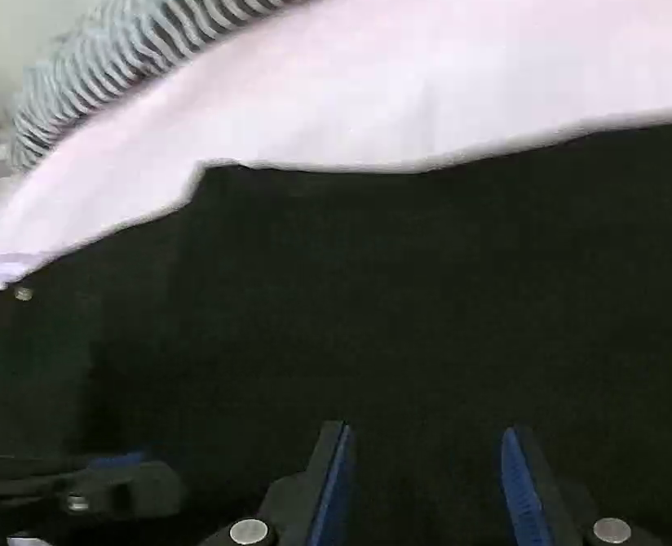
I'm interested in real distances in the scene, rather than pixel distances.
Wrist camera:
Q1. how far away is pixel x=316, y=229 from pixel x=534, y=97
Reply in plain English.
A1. Straight line: 0.125 m.

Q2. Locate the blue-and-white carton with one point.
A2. There isn't a blue-and-white carton in this view.

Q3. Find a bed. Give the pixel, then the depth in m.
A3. x=510, y=39, 0.256 m

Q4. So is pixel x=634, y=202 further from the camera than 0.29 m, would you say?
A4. No

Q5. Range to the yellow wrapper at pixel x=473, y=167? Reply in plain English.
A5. I can't tell, because I don't see any yellow wrapper.

